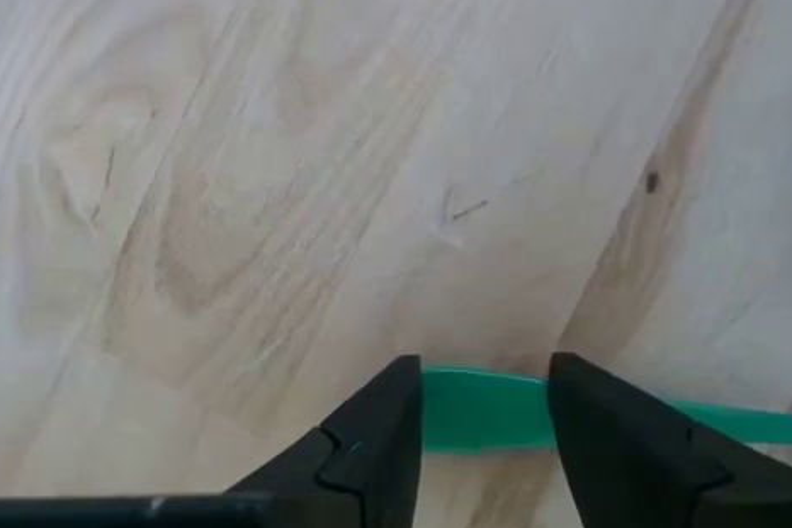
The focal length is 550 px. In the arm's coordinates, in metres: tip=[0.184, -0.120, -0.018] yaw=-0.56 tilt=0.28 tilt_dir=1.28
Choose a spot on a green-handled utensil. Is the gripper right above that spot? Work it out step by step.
Green-handled utensil: at (478, 411)
Going straight down, the gripper lands at: (482, 373)
Offset right in the image ≈ -0.001 m
Offset up in the image ≈ -0.006 m
Image right, in the arm's axes = (cos(yaw), sin(yaw)) = (cos(-0.56), sin(-0.56)) = (0.847, -0.531)
Image up, in the arm's axes = (-sin(yaw), cos(yaw)) = (0.531, 0.847)
Move = offset right * image right + offset up * image up = -0.001 * (0.847, -0.531) + (-0.006) * (0.531, 0.847) = (-0.004, -0.005) m
New position = tip + move = (0.184, -0.120) + (-0.004, -0.005) = (0.180, -0.125) m
Distance to move = sqrt((-0.004)^2 + (-0.005)^2) = 0.006 m
Lined up (within 0.02 m)? 0.006 < 0.02, so yes
